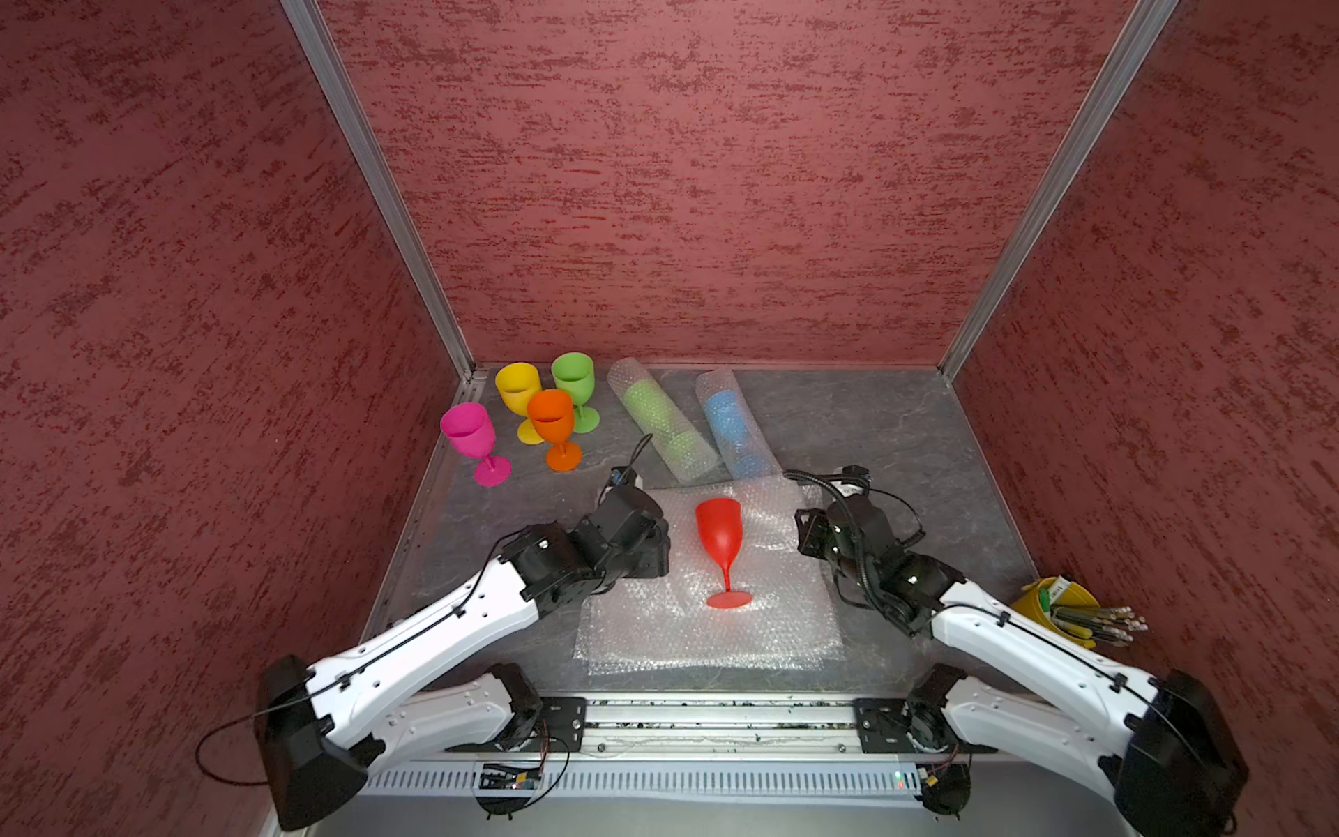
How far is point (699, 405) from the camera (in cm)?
112.8
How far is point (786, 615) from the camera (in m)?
0.836
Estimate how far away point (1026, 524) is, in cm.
99.6
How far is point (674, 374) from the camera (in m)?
1.227
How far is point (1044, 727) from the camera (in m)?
0.538
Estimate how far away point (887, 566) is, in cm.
62.1
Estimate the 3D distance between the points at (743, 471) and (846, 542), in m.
0.357
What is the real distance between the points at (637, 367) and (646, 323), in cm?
10.9
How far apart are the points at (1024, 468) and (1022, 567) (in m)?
0.200
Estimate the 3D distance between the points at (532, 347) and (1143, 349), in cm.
115.1
